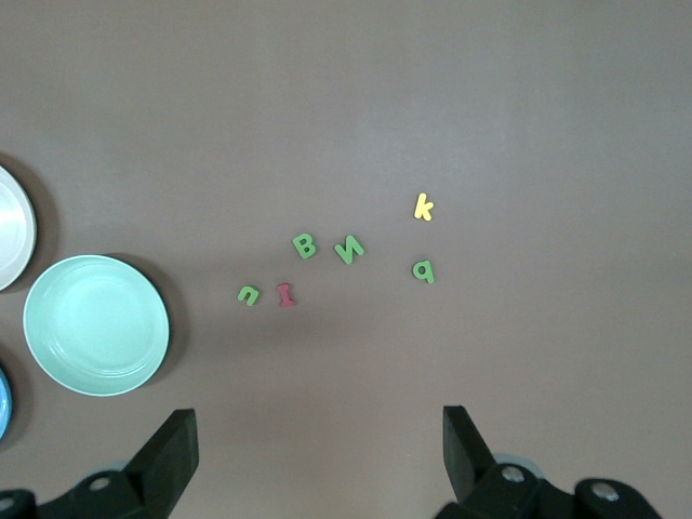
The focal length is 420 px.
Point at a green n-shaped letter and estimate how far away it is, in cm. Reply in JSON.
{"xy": [344, 251], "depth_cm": 56.8}
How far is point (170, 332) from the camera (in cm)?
59.0
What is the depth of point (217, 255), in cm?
57.4
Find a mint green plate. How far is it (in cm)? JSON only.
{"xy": [94, 314], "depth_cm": 58.0}
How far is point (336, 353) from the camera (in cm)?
59.2
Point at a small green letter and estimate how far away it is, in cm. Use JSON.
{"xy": [422, 269], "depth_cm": 57.3}
